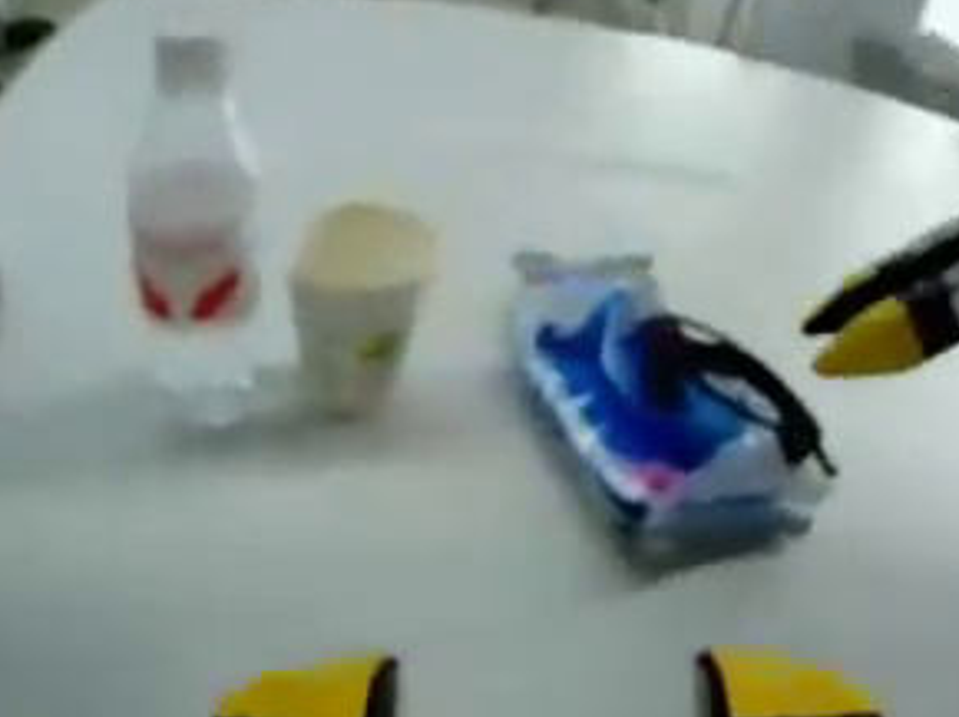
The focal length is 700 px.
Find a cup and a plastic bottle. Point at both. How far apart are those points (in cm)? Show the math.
Cup: pixel (368, 256), depth ≈ 30.4 cm
Plastic bottle: pixel (190, 170), depth ≈ 21.9 cm
Difference across the image ≈ 5.1 cm
Depth difference = 30.4 - 21.9 = 8.5 cm
Distance = sqrt(difference across the image^2 + depth difference^2) = sqrt(5.1^2 + 8.5^2) = 9.9 cm
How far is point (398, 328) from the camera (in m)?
0.301
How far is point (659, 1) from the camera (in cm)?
285.0
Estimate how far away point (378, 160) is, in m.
0.537
